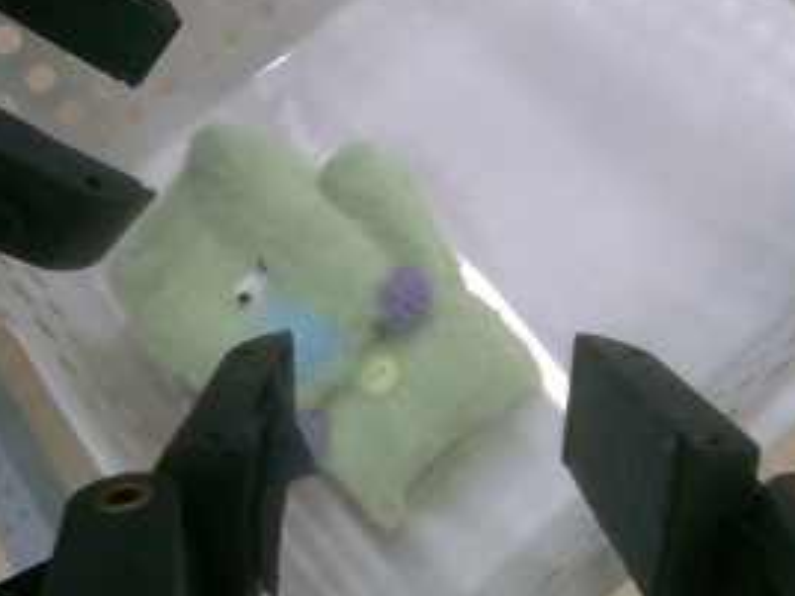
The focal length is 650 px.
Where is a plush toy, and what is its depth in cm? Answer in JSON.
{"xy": [274, 244], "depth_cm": 16.9}
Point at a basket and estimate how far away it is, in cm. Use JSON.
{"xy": [698, 152], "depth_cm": 21.5}
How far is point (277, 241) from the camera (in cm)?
16.8
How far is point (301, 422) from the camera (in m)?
0.17
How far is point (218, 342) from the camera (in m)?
0.17
